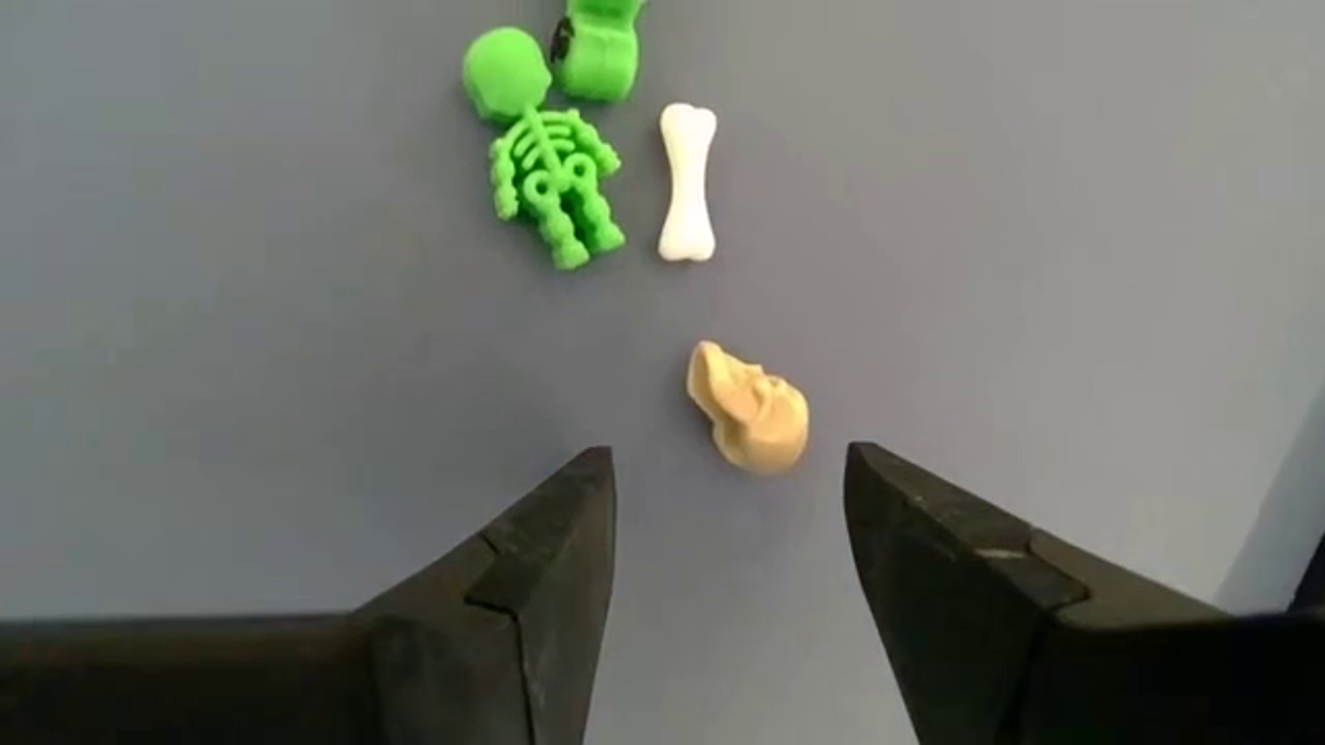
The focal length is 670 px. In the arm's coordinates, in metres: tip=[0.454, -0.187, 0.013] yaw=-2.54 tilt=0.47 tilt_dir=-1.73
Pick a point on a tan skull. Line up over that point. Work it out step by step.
Tan skull: pixel (748, 406)
Where the gripper would land: (698, 477)
Error right in the picture ≈ 0.005 m
Error up in the picture ≈ 0.014 m
Picture right, in the arm's axes = (cos(yaw), sin(yaw)) = (cos(-2.54), sin(-2.54)) = (-0.824, -0.566)
Picture up, in the arm's axes = (-sin(yaw), cos(yaw)) = (0.566, -0.824)
Move = error right × picture right + error up × picture up = 0.005 × (-0.824, -0.566) + 0.014 × (0.566, -0.824) = (0.004, -0.014) m
Goal = tip + move = (0.454, -0.187) + (0.004, -0.014) = (0.458, -0.201) m
Distance to move = √(0.004² + (-0.014)²) = 0.015 m
Lined up before the move (within 0.02 m)? 0.015 < 0.02, so yes
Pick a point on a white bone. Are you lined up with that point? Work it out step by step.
White bone: pixel (688, 181)
Where the gripper would land: (698, 477)
Error right in the picture ≈ -0.005 m
Error up in the picture ≈ 0.049 m
Picture right, in the arm's axes = (cos(yaw), sin(yaw)) = (cos(-2.54), sin(-2.54)) = (-0.824, -0.566)
Picture up, in the arm's axes = (-sin(yaw), cos(yaw)) = (0.566, -0.824)
Move = error right × picture right + error up × picture up = -0.005 × (-0.824, -0.566) + 0.049 × (0.566, -0.824) = (0.032, -0.038) m
Goal = tip + move = (0.454, -0.187) + (0.032, -0.038) = (0.486, -0.225) m
Distance to move = √(0.032² + (-0.038)²) = 0.050 m
Lined up (within 0.02 m)? 0.050 ≥ 0.02, so no
